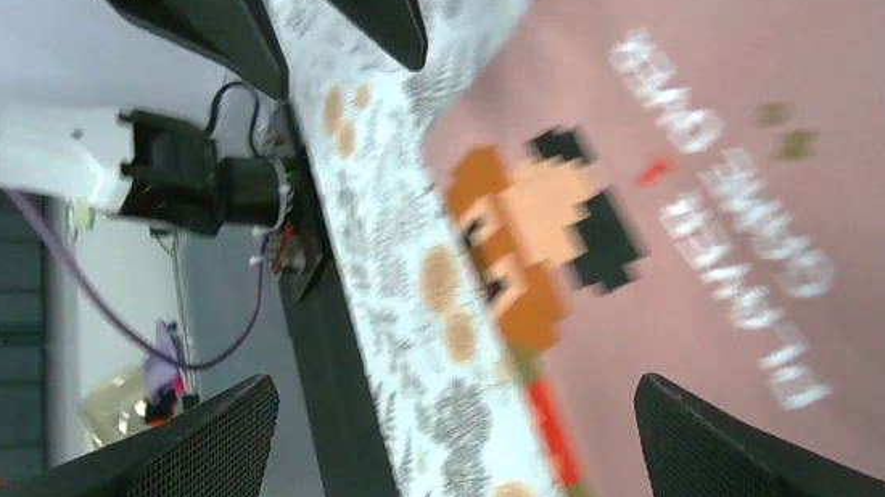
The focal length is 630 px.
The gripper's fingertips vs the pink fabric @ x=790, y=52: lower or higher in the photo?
lower

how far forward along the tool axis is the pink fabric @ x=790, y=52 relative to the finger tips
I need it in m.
0.10 meters

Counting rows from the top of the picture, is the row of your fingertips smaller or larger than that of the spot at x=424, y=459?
smaller

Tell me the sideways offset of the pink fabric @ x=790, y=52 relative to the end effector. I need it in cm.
10 centimeters to the right

